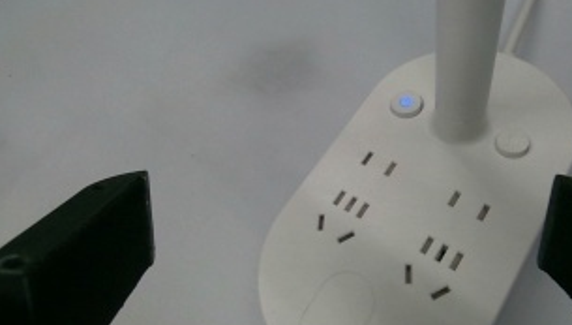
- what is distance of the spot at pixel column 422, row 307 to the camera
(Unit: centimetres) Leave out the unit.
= 15.2
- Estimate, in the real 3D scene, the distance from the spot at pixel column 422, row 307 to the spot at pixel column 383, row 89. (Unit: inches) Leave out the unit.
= 4.3
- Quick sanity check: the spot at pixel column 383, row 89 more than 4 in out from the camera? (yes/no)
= yes
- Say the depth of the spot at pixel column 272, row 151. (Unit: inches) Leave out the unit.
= 9.8
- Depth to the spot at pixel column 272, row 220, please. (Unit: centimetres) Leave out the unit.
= 22.4
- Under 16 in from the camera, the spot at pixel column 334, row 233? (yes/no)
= yes
